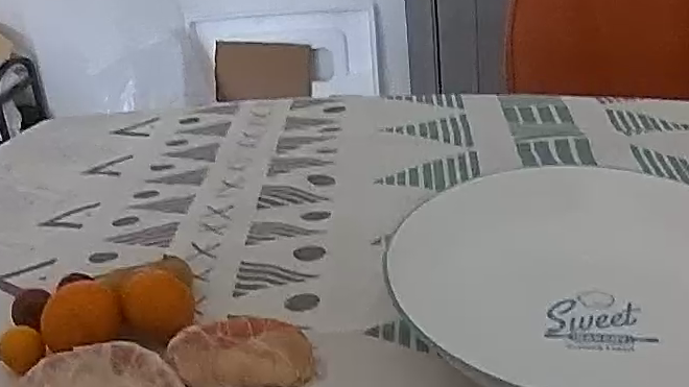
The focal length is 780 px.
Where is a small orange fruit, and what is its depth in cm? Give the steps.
Position in the image: (86, 313)
Opposite edges: (71, 283), (86, 345)
Apparent size = sqrt((86 - 71)^2 + (345 - 283)^2) = 64 px
True size ≈ 3.2 cm
Distance = focal length * true size / apparent size = 780 * 3.2 / 64 = 39.0 cm
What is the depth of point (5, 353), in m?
0.39
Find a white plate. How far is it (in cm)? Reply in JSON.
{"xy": [590, 294], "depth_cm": 37.5}
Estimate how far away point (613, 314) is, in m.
0.36
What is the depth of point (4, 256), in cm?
49.8
